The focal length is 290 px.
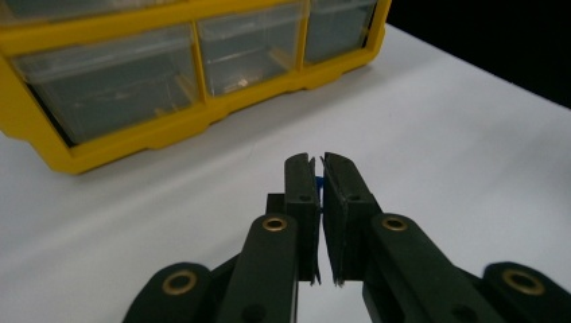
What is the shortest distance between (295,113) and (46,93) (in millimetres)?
219

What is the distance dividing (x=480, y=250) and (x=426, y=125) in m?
0.152

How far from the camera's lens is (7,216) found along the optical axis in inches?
8.71

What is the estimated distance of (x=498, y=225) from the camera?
9.77 inches

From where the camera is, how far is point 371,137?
1.026 feet

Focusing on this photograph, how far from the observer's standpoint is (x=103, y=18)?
0.193 m

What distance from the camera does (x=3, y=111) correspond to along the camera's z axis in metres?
0.185

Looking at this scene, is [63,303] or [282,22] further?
[282,22]

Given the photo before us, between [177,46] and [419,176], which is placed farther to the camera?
[419,176]

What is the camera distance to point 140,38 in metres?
0.211

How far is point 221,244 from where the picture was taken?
0.219 m

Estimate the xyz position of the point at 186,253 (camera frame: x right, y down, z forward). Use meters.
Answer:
(-0.072, 0.067, 0.212)

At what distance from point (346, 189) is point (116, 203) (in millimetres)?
218

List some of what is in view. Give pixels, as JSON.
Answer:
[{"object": "small blue pin", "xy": [319, 182]}]

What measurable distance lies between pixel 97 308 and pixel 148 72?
17.7cm

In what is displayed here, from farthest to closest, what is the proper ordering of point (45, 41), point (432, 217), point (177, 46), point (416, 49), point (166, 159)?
1. point (416, 49)
2. point (166, 159)
3. point (432, 217)
4. point (177, 46)
5. point (45, 41)

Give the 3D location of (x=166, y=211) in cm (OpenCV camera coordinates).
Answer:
(-9.6, 4.0, 23.4)

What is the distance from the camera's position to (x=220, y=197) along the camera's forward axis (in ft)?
0.811
